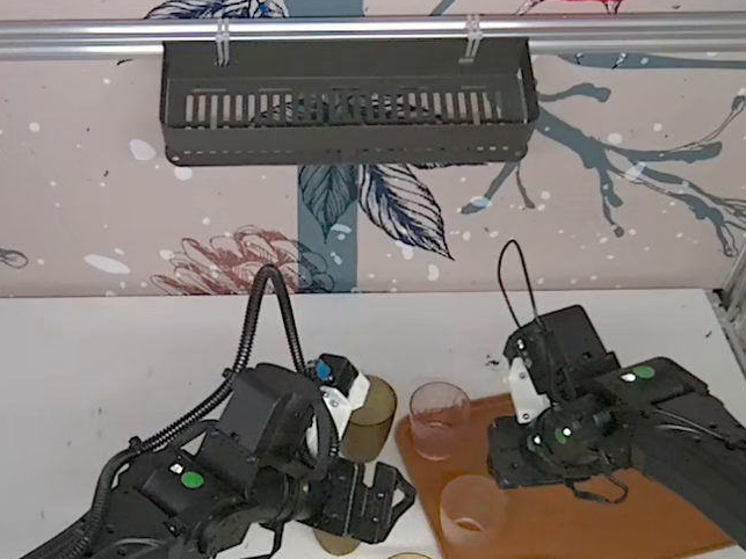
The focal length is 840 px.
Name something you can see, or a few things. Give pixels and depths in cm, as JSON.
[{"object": "black hanging wire basket", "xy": [468, 99], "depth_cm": 95.4}]
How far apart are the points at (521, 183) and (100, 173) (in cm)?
56.2
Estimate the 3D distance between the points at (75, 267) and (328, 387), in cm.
63.2
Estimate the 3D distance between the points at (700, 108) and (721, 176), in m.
0.11
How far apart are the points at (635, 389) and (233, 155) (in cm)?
50.4
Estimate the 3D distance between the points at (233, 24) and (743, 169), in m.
0.68
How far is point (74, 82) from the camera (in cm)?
101.5
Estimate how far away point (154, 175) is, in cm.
111.7
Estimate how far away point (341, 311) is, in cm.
123.2
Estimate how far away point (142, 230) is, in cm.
118.8
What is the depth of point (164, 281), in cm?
124.2
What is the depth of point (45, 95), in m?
1.02
